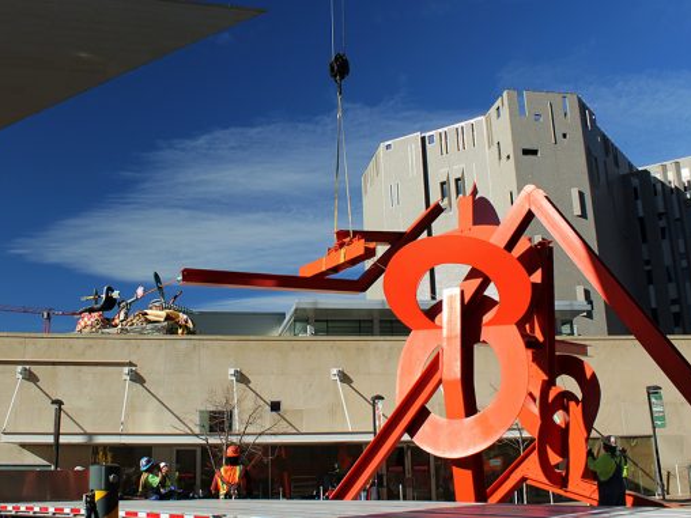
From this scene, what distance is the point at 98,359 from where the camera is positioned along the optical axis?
31.1 meters

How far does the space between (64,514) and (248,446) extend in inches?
847

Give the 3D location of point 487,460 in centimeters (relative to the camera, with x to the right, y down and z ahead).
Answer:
(593, 840, 3171)

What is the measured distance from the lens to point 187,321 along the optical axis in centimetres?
4042

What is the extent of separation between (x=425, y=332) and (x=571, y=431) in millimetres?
3638

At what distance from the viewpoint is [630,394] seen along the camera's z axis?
3405 centimetres

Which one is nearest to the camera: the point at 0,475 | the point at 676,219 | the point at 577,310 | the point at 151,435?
the point at 0,475

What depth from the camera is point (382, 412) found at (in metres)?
32.3

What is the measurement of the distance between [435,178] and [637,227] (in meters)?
20.8

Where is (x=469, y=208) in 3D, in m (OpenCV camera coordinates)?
(2.56, -1.03, 15.62)

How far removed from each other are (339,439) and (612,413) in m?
12.4

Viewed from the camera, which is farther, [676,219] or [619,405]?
[676,219]

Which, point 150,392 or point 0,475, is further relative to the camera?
point 150,392

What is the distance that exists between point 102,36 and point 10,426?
29258mm

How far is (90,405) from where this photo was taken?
30.6 metres

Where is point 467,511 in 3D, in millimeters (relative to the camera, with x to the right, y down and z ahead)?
(1044, 2171, 6520)

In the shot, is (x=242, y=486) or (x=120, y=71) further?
(x=242, y=486)

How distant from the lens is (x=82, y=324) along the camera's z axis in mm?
40502

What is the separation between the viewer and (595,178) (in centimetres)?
5980

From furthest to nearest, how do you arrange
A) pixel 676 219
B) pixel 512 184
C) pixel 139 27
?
pixel 676 219 > pixel 512 184 > pixel 139 27

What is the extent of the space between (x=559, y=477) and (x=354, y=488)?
13.9 ft

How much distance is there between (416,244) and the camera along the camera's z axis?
13791mm

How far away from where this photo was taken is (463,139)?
64.1 metres
